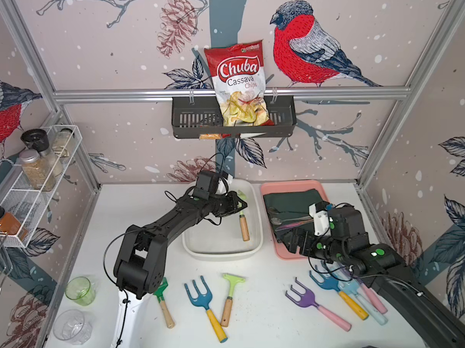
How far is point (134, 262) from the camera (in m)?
0.592
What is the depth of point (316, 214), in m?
0.719
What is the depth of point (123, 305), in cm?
60.3
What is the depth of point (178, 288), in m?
0.921
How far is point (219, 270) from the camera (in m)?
0.968
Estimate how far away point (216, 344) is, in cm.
82.0
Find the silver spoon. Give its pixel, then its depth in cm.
(276, 221), 106.9 cm
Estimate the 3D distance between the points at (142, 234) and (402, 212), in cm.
94.1
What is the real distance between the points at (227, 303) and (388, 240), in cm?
70.2
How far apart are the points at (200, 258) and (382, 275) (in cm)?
59.1
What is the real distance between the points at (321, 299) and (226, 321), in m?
0.313
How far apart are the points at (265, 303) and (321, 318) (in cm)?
17.3
